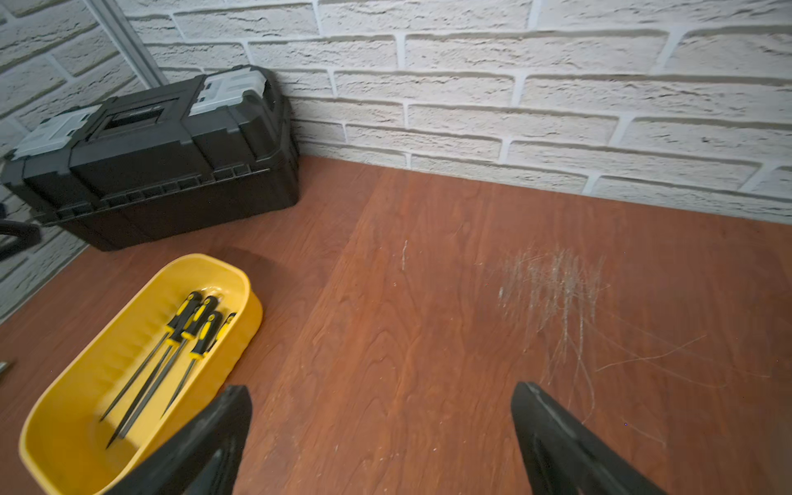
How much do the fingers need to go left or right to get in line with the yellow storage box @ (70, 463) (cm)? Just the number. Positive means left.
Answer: 33.5
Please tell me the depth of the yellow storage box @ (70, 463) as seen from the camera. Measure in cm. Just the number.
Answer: 29.5
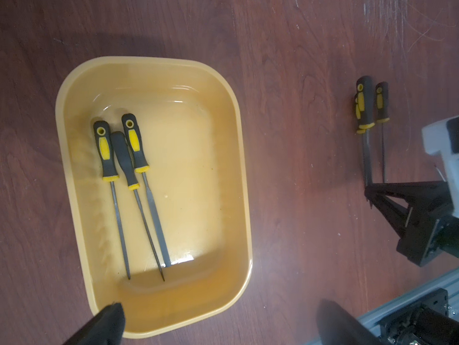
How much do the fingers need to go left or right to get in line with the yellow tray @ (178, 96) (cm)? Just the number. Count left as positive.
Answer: 5.6
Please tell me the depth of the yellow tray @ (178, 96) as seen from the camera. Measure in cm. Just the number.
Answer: 25.9
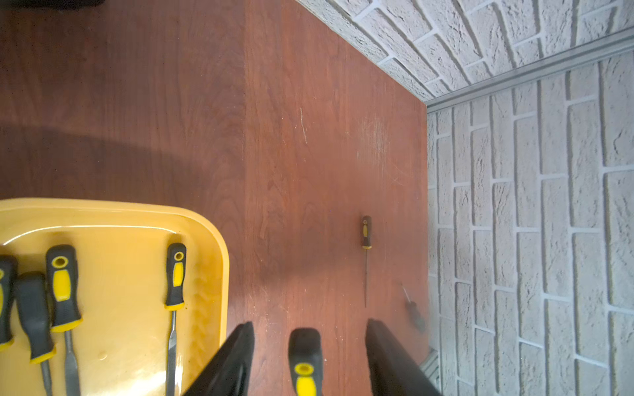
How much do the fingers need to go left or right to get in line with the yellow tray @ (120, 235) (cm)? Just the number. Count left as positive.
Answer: 17.7
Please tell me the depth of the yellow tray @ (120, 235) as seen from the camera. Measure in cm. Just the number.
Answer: 20.3
